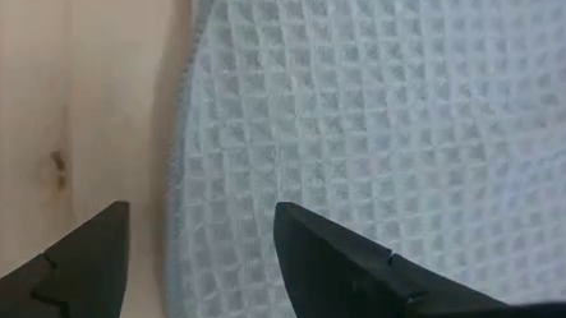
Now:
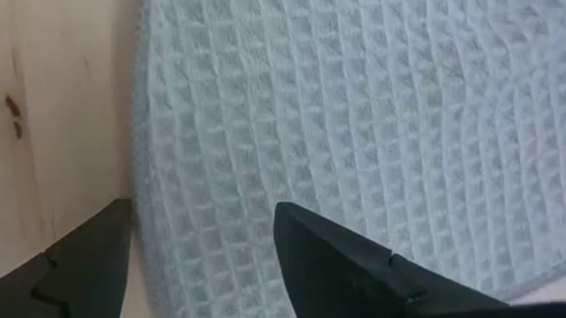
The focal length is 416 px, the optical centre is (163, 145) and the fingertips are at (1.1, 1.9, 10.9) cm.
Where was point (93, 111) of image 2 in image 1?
[129, 173]
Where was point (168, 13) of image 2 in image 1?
[207, 86]
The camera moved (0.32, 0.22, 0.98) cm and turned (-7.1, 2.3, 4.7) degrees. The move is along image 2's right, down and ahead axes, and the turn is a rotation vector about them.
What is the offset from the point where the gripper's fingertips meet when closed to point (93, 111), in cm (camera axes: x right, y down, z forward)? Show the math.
In image 1: (129, 173)
Lens distortion: small
With the camera's turn undone = (129, 173) rotated by (7.1, -2.3, -4.7) degrees = (112, 125)
Shift in x = 112 - 93 = 19 px
Pixels from centre = 112 - 163 = -51 px
Depth = (focal length × move right - pixels from centre × move ahead) / shift = (416 × 0.32 - (-51) × 0.98) / 19 = (133.12 - (-49.98)) / 19 = 183.1 / 19 = 9.6 cm
Right of the camera = (x - centre x) × depth / focal length = (93 - 163) × 9.6 / 416 = -1.6 cm
Down from the camera = (y - centre y) × depth / focal length = (111 - 145) × 9.6 / 416 = -0.8 cm
From the fingertips = (right, down, depth) - fingertips = (-1.6, -0.8, 9.6) - (1.1, 1.9, 10.9) = (-2.7, -2.7, -1.3) cm
Would the fingertips close on that exact spot? no
